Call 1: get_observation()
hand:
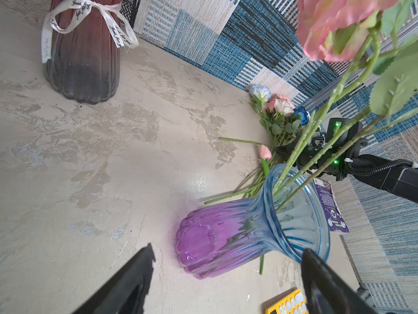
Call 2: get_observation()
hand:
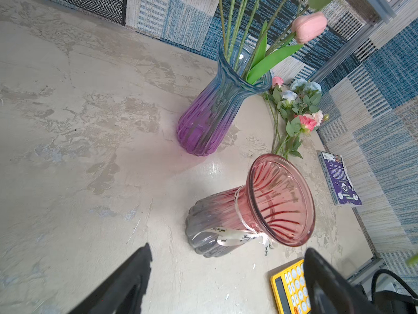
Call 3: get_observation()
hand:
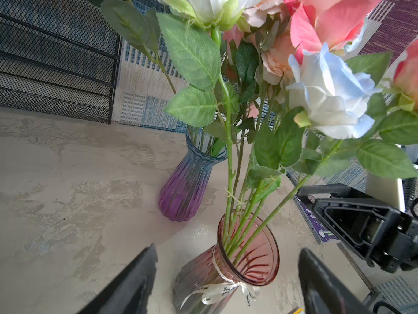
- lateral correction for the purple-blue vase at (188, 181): 0.081 metres left
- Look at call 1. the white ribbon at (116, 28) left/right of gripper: Left
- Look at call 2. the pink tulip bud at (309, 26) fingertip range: 0.292 metres
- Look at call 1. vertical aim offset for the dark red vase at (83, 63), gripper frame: 0.082 metres up
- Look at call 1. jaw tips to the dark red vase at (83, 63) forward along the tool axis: 0.236 metres
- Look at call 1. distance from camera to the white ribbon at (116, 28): 0.233 metres
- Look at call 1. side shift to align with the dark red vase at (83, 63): 0.209 metres left
